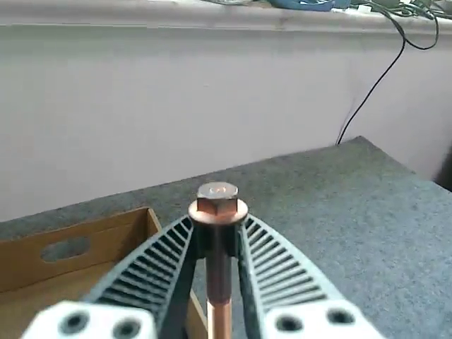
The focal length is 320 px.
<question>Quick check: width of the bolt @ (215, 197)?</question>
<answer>Around 1.5 centimetres across.</answer>
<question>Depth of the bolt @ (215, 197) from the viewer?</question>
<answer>Somewhere near 11.2 centimetres.</answer>
